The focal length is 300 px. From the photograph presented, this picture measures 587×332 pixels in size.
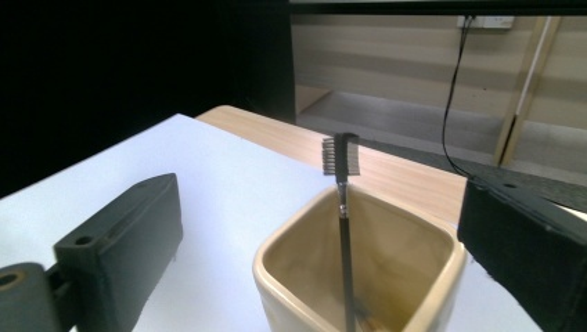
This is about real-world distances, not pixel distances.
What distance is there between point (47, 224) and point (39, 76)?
570mm

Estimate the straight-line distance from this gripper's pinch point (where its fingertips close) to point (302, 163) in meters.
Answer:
0.282

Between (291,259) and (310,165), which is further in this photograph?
(310,165)

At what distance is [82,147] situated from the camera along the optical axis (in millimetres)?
846

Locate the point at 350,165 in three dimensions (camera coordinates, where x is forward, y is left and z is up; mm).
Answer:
(179, -34, 0)

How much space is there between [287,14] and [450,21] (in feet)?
2.039

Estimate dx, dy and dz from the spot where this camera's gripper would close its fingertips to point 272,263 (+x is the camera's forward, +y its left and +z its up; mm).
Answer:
(43, 20, -45)

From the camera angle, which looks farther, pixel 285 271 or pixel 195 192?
pixel 195 192

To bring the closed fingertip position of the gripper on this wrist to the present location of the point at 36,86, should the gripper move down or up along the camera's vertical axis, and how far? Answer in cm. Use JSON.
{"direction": "up", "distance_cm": 19.9}

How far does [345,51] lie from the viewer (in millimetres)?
1456

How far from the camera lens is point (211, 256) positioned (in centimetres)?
29.1

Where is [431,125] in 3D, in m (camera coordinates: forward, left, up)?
(1.572, -0.726, 0.209)

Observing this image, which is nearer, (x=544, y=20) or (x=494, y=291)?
(x=494, y=291)

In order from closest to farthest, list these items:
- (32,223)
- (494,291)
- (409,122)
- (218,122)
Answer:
(494,291) < (32,223) < (218,122) < (409,122)

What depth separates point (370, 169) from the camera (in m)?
0.392

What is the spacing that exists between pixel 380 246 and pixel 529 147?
145.6 cm

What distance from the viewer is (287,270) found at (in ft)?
0.566

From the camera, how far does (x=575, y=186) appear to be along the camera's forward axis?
46.85 inches

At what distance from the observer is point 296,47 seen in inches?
64.10

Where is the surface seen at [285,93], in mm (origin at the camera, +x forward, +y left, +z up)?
(1381, 32, 329)

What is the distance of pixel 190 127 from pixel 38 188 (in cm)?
23.3

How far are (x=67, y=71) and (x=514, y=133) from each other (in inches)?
60.74

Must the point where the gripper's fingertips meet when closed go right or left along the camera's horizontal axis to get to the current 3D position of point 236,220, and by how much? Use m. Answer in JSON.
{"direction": "left", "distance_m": 0.070}

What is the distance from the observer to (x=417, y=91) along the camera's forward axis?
133.5cm

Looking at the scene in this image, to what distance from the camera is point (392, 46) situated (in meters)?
1.296

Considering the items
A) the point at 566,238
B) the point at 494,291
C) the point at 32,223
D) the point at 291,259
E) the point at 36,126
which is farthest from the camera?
the point at 36,126

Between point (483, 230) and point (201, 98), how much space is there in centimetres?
111.1
